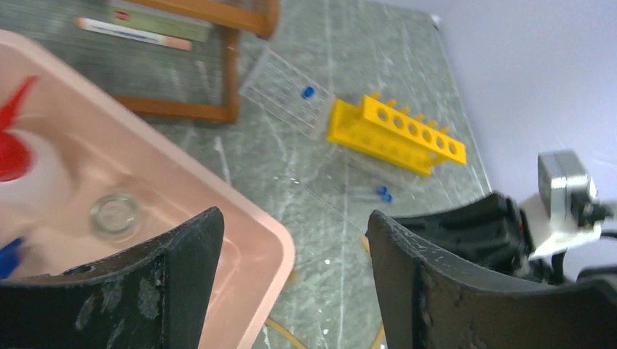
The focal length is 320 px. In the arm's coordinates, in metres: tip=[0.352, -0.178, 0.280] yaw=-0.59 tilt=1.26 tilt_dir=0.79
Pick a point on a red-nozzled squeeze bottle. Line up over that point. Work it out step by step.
Red-nozzled squeeze bottle: pixel (35, 178)
Going straight down, the gripper lands at: (188, 252)
Error right in the picture ≈ -0.136 m
Error up in the picture ≈ 0.040 m
Picture right, in the arm's axes = (cos(yaw), sin(yaw)) = (cos(-0.59), sin(-0.59)) = (0.831, -0.556)
Picture up, in the arm's axes = (-sin(yaw), cos(yaw)) = (0.556, 0.831)
Move = error right · picture right + error up · picture up = -0.136 · (0.831, -0.556) + 0.040 · (0.556, 0.831) = (-0.091, 0.109) m
New position = tip + move = (0.352, -0.178) + (-0.091, 0.109) = (0.261, -0.069) m
Distance to move = √((-0.091)² + 0.109²) = 0.142 m
Lined up before the move (within 0.02 m)? 0.142 ≥ 0.02, so no
